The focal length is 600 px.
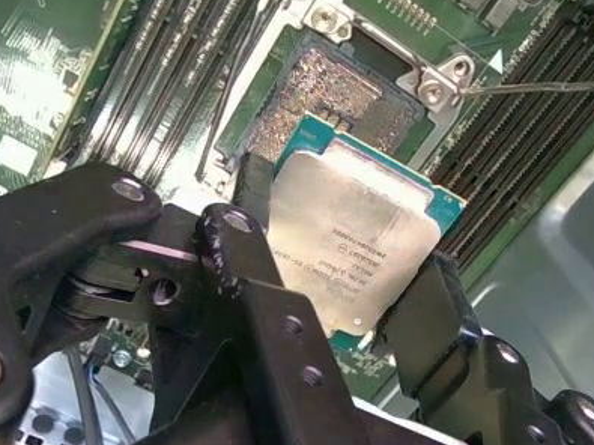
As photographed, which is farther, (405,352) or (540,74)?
(540,74)

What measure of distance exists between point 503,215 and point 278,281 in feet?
0.543

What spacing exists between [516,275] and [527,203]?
1.16 inches

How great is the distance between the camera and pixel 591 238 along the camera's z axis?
0.703ft

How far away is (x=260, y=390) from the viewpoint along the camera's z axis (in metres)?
0.073

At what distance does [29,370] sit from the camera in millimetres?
63

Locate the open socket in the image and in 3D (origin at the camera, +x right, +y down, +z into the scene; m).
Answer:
(333, 90), at (0.013, -0.047, 0.218)

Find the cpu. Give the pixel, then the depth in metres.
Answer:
(352, 226), 0.142 metres

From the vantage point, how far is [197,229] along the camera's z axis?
4.42 inches

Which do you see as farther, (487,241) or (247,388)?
(487,241)

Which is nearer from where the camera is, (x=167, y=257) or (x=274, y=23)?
(x=167, y=257)

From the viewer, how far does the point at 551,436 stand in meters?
0.093

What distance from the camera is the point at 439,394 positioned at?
4.68 inches

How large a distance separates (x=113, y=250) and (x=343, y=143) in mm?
59

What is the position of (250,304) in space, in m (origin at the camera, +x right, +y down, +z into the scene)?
(-0.007, 0.012, 0.086)

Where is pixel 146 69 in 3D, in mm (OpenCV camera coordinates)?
(-53, -54, 214)

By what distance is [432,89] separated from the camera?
216mm

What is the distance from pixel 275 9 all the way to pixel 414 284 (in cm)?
11.3

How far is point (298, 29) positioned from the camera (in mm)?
211
